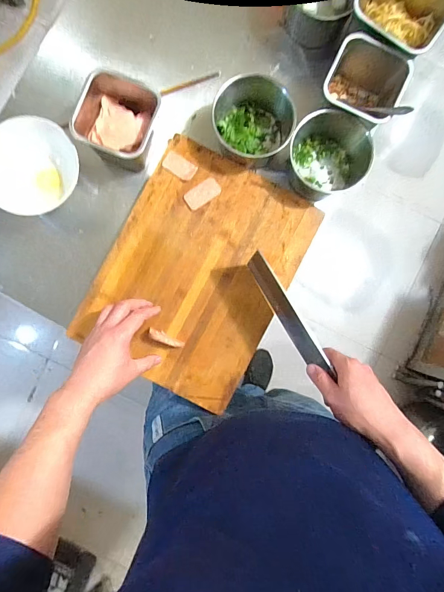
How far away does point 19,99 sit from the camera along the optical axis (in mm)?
622

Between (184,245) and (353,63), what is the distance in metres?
0.401

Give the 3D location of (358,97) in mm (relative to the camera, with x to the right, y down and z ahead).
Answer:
(247, -358, 628)

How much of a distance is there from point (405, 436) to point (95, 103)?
65.2 centimetres

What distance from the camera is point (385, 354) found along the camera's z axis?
1.503 m

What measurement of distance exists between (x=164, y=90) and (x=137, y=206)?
0.217 metres

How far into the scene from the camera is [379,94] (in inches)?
23.21

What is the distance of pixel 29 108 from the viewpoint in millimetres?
624

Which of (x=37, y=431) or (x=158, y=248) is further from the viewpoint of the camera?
(x=158, y=248)

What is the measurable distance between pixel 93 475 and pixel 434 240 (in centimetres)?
173.5

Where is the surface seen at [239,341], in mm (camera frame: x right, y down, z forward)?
(30, 79, 602)

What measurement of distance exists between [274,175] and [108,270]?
1.092ft

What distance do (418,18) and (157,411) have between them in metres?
0.817

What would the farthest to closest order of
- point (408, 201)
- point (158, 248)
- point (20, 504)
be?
point (408, 201) → point (158, 248) → point (20, 504)

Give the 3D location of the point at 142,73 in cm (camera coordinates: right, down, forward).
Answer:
(-14.4, -40.1, 62.4)

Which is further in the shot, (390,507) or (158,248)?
(158,248)

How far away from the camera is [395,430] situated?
41.1 cm

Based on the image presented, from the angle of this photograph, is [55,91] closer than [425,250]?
Yes

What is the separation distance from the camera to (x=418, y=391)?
1.368 metres

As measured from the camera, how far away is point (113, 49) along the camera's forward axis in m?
0.622

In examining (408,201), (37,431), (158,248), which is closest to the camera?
(37,431)

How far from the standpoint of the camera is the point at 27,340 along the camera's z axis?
1.467 m

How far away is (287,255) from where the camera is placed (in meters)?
0.605
